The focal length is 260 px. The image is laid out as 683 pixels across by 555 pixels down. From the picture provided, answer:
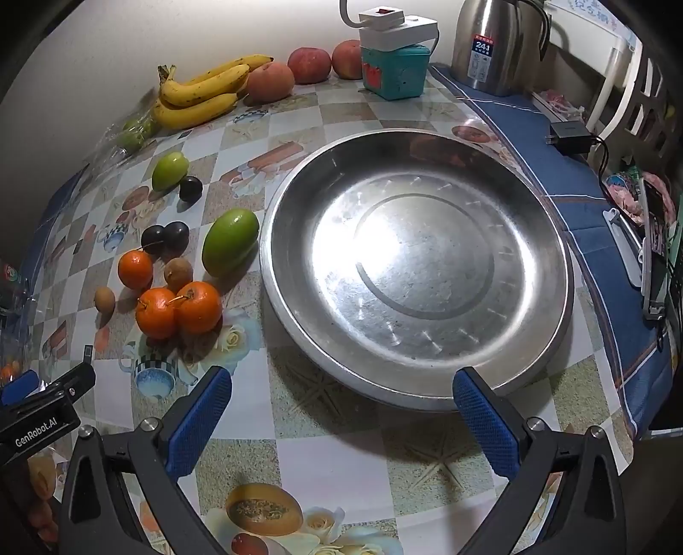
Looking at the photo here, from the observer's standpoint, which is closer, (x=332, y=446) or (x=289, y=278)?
(x=332, y=446)

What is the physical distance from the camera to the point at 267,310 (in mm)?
182

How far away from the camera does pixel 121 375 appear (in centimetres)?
16.4

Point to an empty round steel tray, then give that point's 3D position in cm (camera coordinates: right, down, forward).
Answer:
(529,205), at (16.7, -7.7, 17.6)

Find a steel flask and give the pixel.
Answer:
[497, 45]

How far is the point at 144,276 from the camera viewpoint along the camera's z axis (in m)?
0.185

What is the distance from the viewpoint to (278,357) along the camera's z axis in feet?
0.551

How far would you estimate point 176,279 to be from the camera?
179 millimetres

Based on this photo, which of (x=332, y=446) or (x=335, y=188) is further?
(x=335, y=188)

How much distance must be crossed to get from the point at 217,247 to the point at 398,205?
150mm

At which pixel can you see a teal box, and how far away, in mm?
(395, 73), 248 mm

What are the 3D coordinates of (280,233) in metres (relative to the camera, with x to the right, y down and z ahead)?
(-0.042, -0.042, 0.177)

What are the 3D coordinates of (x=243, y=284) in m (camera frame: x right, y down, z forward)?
(-0.074, -0.007, 0.192)

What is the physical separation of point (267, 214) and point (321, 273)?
5.8cm

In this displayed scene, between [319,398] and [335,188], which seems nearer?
[319,398]

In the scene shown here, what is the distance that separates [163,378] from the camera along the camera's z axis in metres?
0.164

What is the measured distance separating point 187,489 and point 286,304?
0.534 feet

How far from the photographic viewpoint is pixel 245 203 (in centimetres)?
22.6

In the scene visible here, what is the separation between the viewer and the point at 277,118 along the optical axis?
284mm

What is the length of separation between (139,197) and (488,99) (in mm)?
569
